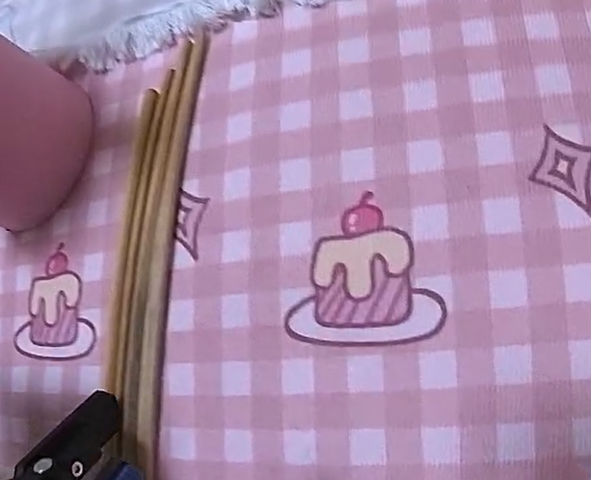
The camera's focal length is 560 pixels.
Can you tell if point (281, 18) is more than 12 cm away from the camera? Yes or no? Yes
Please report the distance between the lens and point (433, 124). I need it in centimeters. 19.1 cm
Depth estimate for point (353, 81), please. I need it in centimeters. 20.7 cm
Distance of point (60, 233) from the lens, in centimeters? 24.9 cm
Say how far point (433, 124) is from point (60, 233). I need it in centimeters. 17.3 cm
